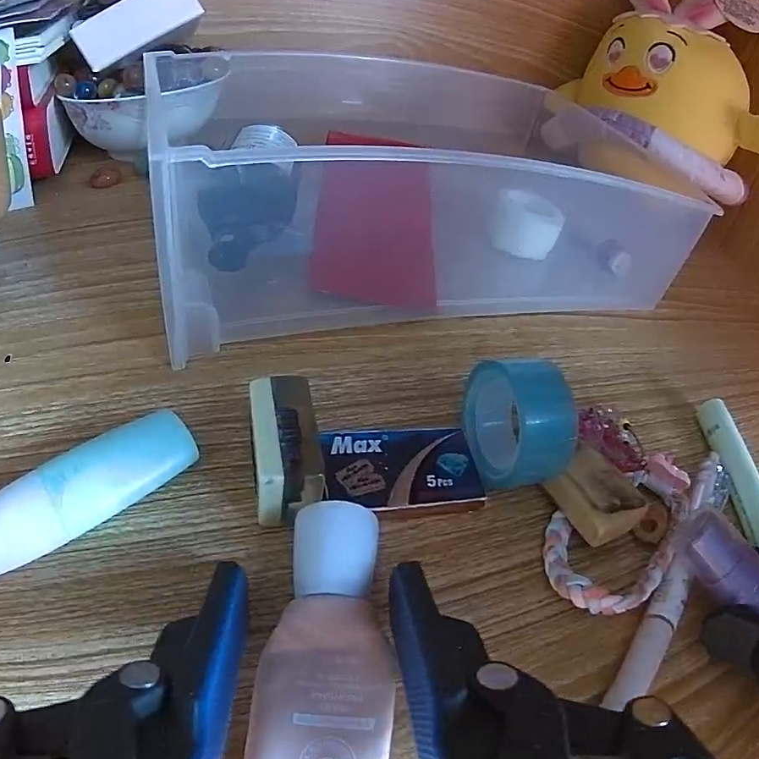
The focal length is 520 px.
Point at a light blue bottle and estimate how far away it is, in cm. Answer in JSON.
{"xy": [79, 481], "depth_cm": 12.9}
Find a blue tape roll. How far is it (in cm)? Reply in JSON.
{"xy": [519, 421], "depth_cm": 13.2}
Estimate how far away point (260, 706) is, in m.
0.101
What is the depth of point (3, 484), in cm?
13.9
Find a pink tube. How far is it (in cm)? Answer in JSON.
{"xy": [321, 712], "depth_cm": 9.7}
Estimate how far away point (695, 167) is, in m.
0.242
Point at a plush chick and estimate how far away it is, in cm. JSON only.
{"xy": [659, 102], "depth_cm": 24.7}
